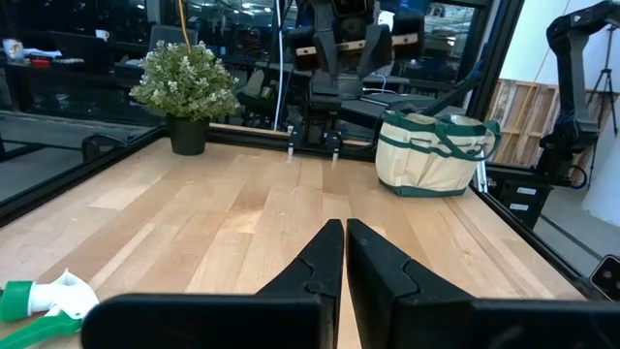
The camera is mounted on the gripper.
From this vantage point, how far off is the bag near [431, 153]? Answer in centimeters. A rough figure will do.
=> 57 centimeters.
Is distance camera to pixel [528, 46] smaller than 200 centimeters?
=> No.
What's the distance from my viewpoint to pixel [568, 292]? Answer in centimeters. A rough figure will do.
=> 40 centimeters.
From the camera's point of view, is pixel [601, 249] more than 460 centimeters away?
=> No.
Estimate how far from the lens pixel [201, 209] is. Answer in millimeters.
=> 475 millimeters.
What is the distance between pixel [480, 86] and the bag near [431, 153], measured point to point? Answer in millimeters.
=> 272 millimeters.
